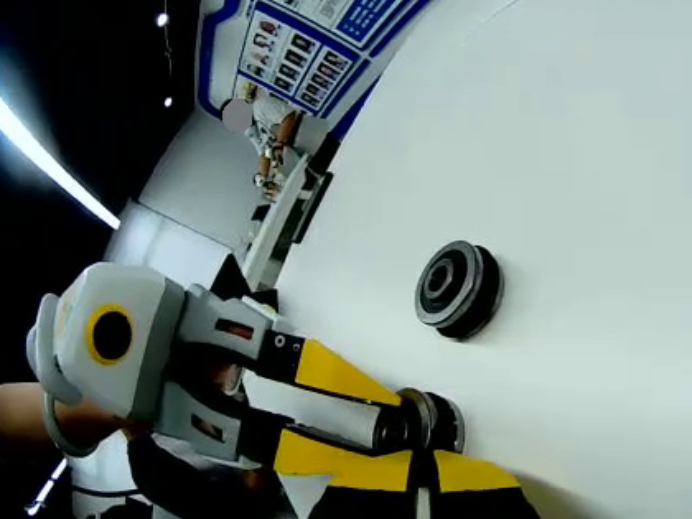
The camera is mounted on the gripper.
Measured from the camera, the surface at <203, 226> is 4.216m away.
Measured from the camera, the surface at <671, 170> is 0.080m away.
Measured from the camera, the surface at <185, 126> is 4.238m away.
Measured from the camera, the surface at <368, 132> is 0.601m away.
Measured from the camera, the surface at <691, 463> is 0.041m away.
Measured from the camera, the surface at <628, 264> is 0.086m away.
Looking through the camera, the surface at <544, 465> is about 0.082m away.
In the real scene, the surface at <203, 226> and the surface at <544, 465> are separated by 4.581m, point to point.
